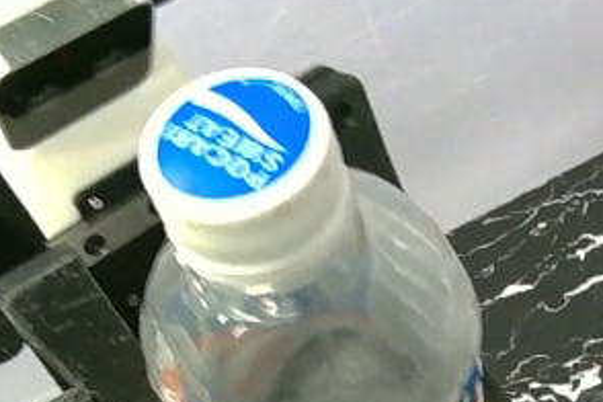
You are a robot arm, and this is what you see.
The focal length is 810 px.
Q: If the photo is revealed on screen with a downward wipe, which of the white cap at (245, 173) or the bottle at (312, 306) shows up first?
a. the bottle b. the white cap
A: b. the white cap
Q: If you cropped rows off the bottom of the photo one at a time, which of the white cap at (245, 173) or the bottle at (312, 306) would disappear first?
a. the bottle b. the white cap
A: a. the bottle
